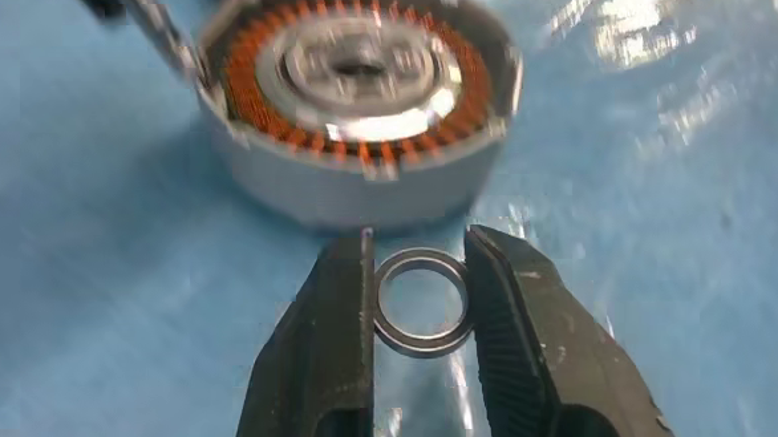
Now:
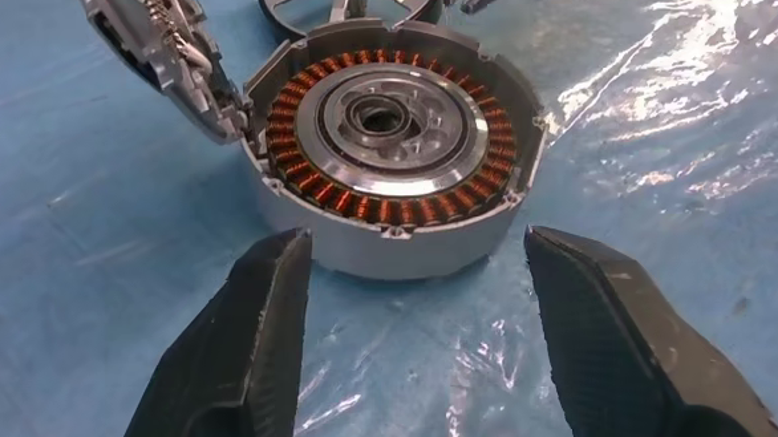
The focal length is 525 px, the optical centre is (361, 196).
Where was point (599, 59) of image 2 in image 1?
[553, 6]
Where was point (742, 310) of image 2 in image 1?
[727, 226]
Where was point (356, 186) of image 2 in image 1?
[330, 131]
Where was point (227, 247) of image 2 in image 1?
[192, 216]
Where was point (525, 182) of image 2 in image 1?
[507, 116]
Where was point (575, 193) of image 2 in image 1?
[550, 133]
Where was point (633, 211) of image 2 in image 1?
[609, 147]
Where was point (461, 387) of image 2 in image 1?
hidden
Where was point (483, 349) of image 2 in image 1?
hidden
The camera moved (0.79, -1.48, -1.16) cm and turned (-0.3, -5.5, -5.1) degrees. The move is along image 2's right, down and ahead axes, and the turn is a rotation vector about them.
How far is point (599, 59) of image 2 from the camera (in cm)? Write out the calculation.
Same point in image 1: (553, 6)
Lens distortion: small
Corrected for the turn = (553, 6) rotated by (0.3, 5.5, 5.1) degrees = (630, 16)
Disparity in y = 16 - 59 = -43 px
Pixels from centre = 16 - 196 = -180 px
Depth = (focal length * move down - pixels from centre * move ahead) / disparity = (525 * (-1.48) - (-180) * (-1.16)) / (-43) = (-777 - 208.8) / (-43) = -985.8 / (-43) = 22.9 cm
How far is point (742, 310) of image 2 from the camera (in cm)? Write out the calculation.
Same point in image 1: (727, 226)
Lens distortion: small
Corrected for the turn = (727, 226) rotated by (0.3, 5.5, 5.1) degrees = (803, 263)
Disparity in x = 803 - 742 = 61 px
Pixels from centre = 803 - 361 = 442 px
Depth = (focal length * move right - pixels from centre * move ahead) / disparity = (525 * 0.79 - 442 * (-1.16)) / 61 = (414.75 - (-512.72)) / 61 = 927.47 / 61 = 15.2 cm
